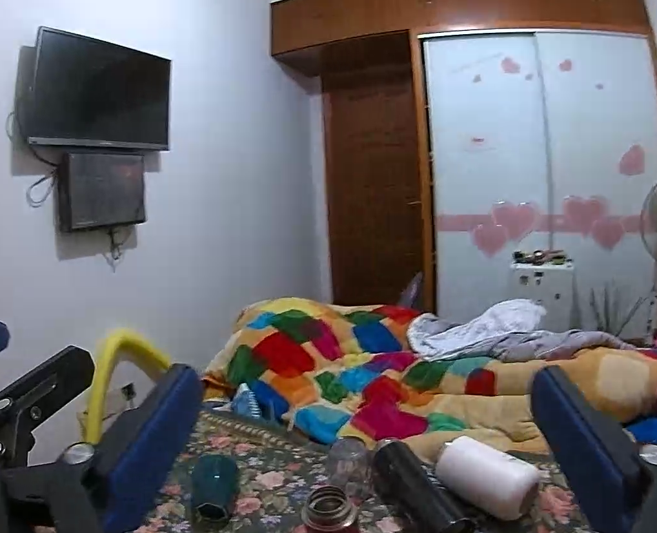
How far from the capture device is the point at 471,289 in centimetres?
231.1

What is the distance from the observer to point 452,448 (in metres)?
0.49

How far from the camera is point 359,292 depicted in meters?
3.30

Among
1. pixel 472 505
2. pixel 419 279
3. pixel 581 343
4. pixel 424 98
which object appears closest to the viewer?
pixel 472 505

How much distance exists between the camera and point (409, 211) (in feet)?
9.84

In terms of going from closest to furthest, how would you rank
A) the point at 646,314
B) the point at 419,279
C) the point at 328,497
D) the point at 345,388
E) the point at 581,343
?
1. the point at 328,497
2. the point at 581,343
3. the point at 345,388
4. the point at 646,314
5. the point at 419,279

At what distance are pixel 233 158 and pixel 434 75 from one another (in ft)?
4.33

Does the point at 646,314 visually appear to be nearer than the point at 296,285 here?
Yes

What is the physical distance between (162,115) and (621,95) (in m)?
2.48

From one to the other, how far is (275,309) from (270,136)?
65.91 inches

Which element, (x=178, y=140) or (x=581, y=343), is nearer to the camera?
(x=581, y=343)

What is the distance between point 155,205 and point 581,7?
8.717ft

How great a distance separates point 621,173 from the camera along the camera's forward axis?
5.916ft

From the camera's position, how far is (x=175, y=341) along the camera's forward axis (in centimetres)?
182.9

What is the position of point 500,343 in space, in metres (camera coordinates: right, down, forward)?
(0.461, 0.212, 0.996)

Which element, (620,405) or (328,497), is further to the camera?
(620,405)

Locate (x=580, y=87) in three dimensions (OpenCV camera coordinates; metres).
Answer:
(1.451, -1.054, 1.819)

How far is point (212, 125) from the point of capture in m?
2.06

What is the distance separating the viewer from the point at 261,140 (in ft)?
8.30

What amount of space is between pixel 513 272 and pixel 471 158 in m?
0.74

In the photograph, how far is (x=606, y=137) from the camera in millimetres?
1811

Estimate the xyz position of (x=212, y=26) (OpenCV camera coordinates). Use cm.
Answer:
(-70.2, -138.6, 195.2)

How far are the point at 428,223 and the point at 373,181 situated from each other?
89.5 centimetres
